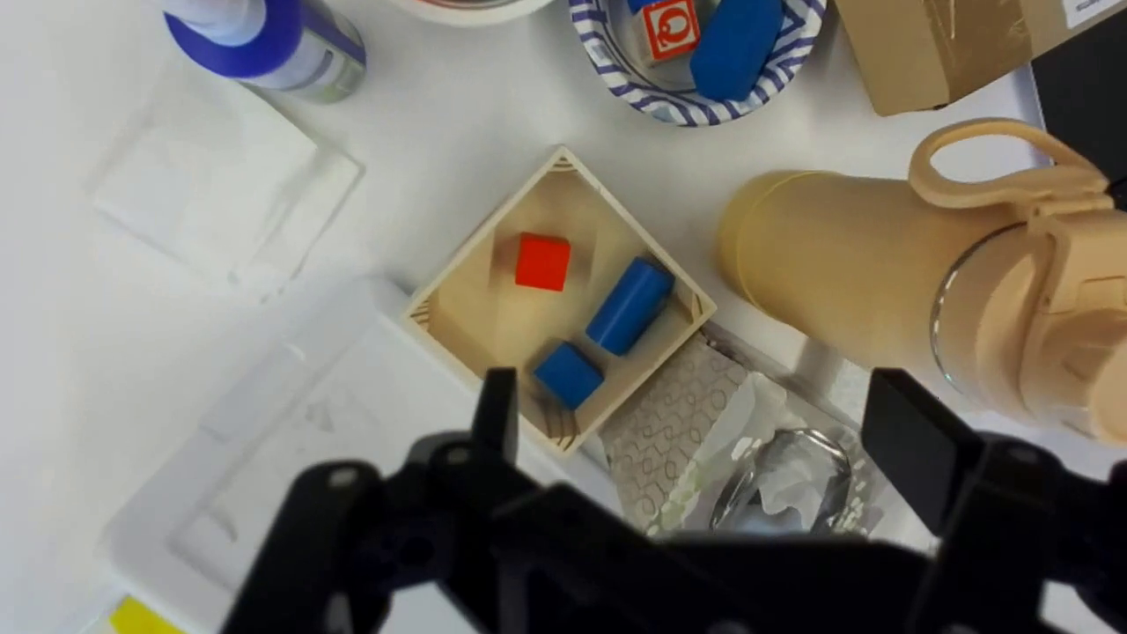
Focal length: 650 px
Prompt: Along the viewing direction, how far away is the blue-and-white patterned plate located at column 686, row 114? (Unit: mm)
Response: Estimated at 379 millimeters.

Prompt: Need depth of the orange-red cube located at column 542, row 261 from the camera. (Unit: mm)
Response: 397 millimeters from the camera.

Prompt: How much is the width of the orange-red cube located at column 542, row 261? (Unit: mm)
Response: About 32 millimeters across.

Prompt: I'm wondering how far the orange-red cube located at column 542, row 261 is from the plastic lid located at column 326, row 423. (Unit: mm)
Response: ~182 millimeters

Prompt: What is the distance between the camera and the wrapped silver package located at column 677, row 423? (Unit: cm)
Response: I'd estimate 37.4 centimeters.

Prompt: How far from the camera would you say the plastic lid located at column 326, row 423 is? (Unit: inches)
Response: Looks like 16.9 inches.

